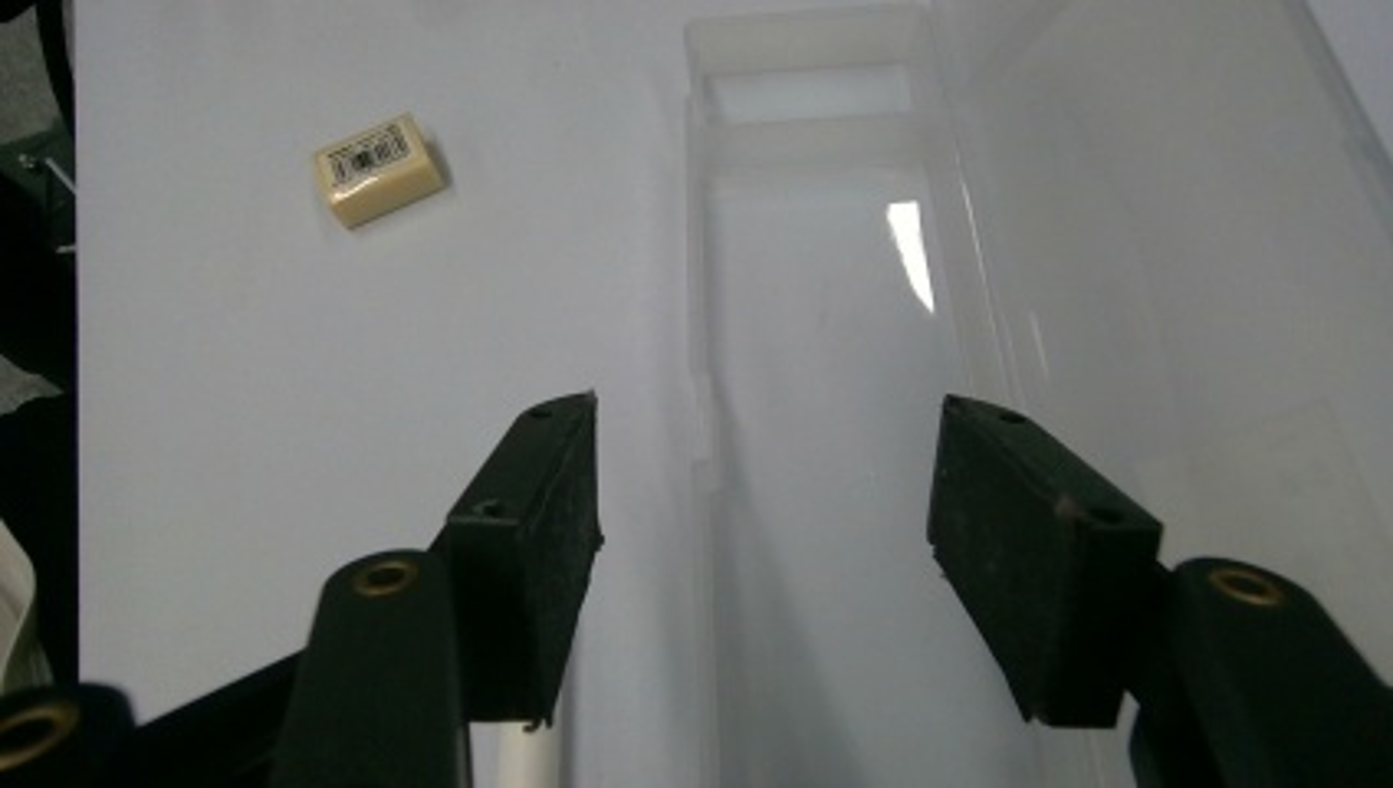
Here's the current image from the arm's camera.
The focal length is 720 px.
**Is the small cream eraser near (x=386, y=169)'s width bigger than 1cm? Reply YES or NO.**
YES

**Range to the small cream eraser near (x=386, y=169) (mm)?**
Roughly 208mm

